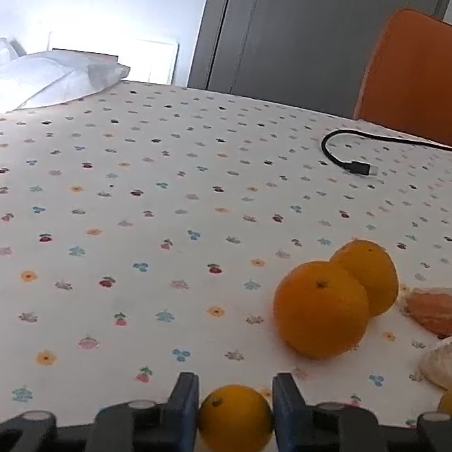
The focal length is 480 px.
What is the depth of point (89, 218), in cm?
25.5
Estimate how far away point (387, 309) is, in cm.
23.2
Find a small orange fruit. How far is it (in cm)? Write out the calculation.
Position in the image: (321, 307)
Edge pixels: (285, 276), (355, 345)
Span in pixels = sqrt((355 - 285)^2 + (345 - 276)^2) = 98 px
True span: about 4.2 cm
Distance from the camera = focal length * true span / span in pixels = 480 * 4.2 / 98 = 20.6 cm
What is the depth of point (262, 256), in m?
0.265
